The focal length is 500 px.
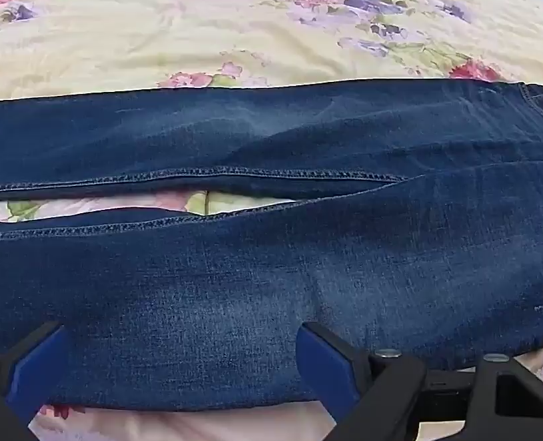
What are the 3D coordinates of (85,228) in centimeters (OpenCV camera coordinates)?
(-15.1, 0.7, 38.7)

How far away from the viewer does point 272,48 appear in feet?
2.219

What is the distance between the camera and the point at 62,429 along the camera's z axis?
0.917 feet

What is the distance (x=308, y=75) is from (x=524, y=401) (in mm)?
587

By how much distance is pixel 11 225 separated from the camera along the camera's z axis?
39.0 centimetres

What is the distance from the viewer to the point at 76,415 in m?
0.290

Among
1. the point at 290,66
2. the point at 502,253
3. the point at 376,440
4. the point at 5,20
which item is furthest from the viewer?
the point at 5,20

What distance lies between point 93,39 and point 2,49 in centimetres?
14.2

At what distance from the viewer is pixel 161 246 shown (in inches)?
14.82

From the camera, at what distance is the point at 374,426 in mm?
76

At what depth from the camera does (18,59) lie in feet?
2.011

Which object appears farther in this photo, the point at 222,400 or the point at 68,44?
the point at 68,44

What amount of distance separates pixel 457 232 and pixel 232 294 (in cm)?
20.6

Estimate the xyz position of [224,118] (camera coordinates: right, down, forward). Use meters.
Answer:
(-0.050, -0.109, 0.528)

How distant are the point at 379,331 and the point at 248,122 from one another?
0.277 meters

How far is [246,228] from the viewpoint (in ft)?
1.288

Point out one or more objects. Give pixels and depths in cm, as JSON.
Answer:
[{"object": "floral quilt", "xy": [145, 28], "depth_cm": 70.6}, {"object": "pants", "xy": [211, 233], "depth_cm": 38.5}]
